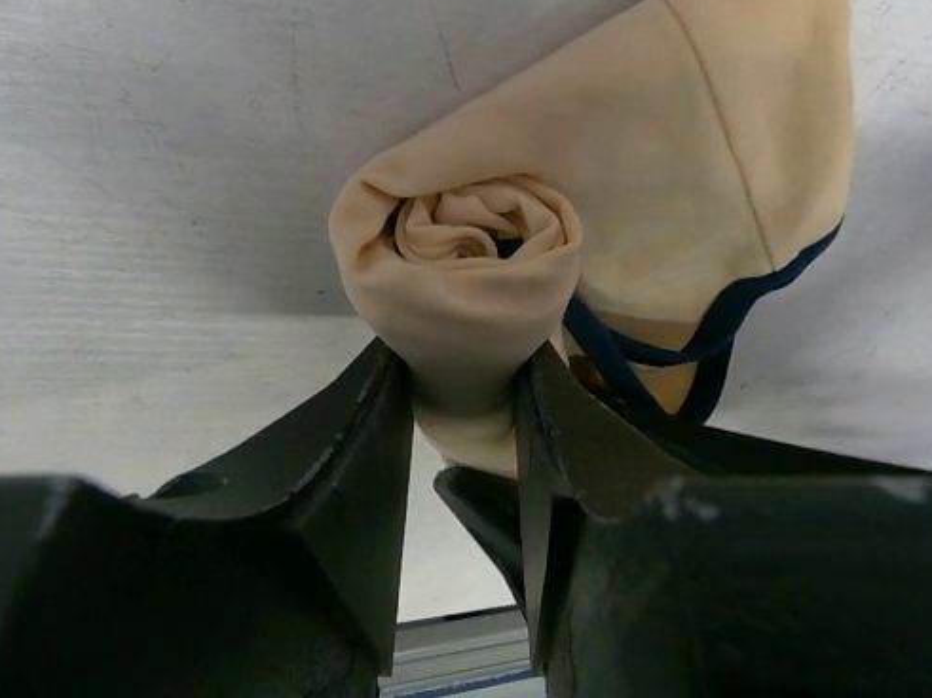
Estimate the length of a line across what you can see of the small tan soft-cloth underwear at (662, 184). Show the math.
Physical span ≈ 9.2 cm
Opposite edges: (391, 347), (850, 72)
Span in pixels = sqrt((850 - 391)^2 + (347 - 72)^2) = 535 px
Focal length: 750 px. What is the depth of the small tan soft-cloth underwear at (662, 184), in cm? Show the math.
Distance from the camera = focal length * physical span / span in pixels = 750 * 9.2 / 535 = 12.9 cm
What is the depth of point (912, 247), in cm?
19.3
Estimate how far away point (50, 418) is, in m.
0.150
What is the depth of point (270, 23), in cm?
10.5
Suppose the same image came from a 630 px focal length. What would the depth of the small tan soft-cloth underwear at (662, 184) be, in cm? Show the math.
Distance from the camera = focal length * physical span / span in pixels = 630 * 9.2 / 535 = 10.8 cm
